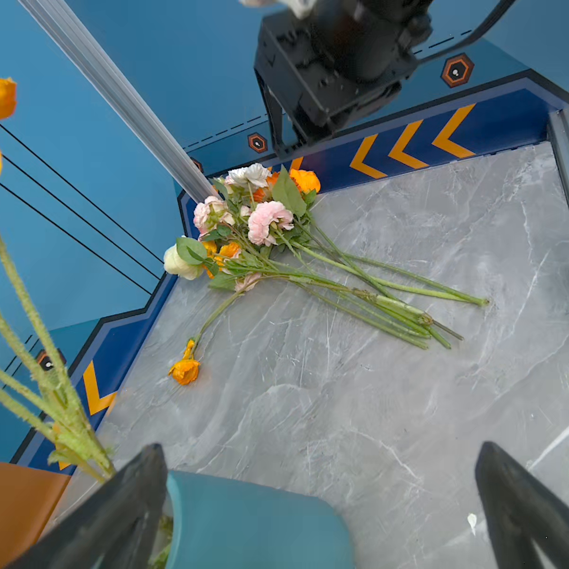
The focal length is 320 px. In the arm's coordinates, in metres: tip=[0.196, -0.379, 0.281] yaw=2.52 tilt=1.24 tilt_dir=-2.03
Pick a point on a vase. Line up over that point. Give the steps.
Vase: pixel (253, 522)
Where the gripper would land: (450, 544)
Error right in the image ~ -0.094 m
Error up in the image ~ 0.003 m
Image right, in the arm's axes = (cos(yaw), sin(yaw)) = (cos(2.52), sin(2.52)) = (-0.813, 0.582)
Image up, in the arm's axes = (-sin(yaw), cos(yaw)) = (-0.582, -0.813)
Move = error right * image right + error up * image up = -0.094 * (-0.813, 0.582) + 0.003 * (-0.582, -0.813) = (0.075, -0.057) m
New position = tip + move = (0.196, -0.379) + (0.075, -0.057) = (0.271, -0.436) m
Distance to move = sqrt(0.075**2 + (-0.057)**2) = 0.094 m
Lined up before the move (within 0.02 m)? 0.094 >= 0.02, so no
